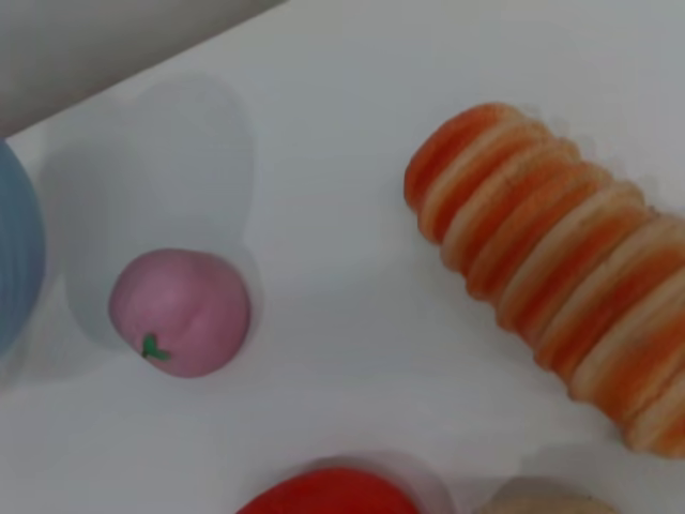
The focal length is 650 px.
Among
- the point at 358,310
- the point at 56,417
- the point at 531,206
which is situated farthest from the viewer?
the point at 56,417

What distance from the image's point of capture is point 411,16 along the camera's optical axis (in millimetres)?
313

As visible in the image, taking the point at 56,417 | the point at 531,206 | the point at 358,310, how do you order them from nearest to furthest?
the point at 531,206 < the point at 358,310 < the point at 56,417

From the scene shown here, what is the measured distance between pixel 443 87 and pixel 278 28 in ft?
0.38

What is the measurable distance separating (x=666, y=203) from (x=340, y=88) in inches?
6.41

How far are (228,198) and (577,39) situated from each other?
187 millimetres

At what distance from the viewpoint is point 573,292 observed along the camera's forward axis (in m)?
0.21

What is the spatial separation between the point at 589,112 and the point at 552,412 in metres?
0.12

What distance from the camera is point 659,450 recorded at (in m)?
0.19

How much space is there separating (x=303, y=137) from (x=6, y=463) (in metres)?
0.27

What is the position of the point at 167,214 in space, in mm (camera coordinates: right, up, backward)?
(-104, 25, -372)

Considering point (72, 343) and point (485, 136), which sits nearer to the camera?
point (485, 136)

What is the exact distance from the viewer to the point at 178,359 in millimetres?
301

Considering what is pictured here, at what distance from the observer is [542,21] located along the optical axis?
276 mm

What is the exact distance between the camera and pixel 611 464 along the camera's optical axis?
225 millimetres

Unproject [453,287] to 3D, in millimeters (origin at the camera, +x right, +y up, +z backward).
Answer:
(43, -12, -269)

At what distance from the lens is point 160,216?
375 millimetres

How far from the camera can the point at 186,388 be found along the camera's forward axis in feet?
1.09

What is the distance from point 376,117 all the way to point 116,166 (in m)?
0.19

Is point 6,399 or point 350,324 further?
point 6,399

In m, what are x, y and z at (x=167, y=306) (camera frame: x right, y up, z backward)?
(-0.082, -0.022, -0.293)

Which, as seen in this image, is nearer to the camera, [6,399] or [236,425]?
[236,425]

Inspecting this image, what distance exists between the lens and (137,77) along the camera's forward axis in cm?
41.6
